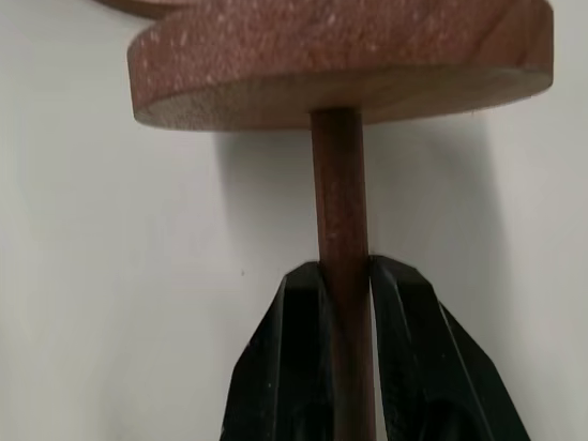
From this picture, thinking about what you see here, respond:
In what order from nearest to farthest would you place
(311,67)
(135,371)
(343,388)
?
1. (311,67)
2. (343,388)
3. (135,371)

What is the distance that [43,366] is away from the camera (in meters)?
0.135

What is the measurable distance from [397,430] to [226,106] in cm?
6.5

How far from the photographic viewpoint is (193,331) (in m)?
0.136

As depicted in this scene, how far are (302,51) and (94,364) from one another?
0.122m

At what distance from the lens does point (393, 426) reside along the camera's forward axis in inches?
2.86

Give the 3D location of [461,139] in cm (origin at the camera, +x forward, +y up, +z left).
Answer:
(13.8, 2.7, -5.5)

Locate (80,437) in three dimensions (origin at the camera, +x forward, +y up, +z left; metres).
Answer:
(0.134, -0.070, 0.069)

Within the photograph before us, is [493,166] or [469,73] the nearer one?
[469,73]

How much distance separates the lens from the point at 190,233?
0.137 meters

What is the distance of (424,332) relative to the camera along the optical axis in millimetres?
68

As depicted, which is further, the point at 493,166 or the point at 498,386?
the point at 493,166

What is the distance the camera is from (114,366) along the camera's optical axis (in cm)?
13.5

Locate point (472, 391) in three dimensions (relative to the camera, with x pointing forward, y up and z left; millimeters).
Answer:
(61, -25, -27)

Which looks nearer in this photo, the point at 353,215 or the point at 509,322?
the point at 353,215

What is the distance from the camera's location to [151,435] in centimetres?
13.4

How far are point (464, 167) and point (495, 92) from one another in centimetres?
6.1

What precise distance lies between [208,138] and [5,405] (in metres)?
0.107

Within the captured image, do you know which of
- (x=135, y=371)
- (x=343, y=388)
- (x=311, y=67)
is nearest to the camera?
(x=311, y=67)

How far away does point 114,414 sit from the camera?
13.4cm

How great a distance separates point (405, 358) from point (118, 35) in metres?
0.131

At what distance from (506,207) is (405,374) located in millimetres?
97

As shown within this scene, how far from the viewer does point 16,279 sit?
13.6 cm
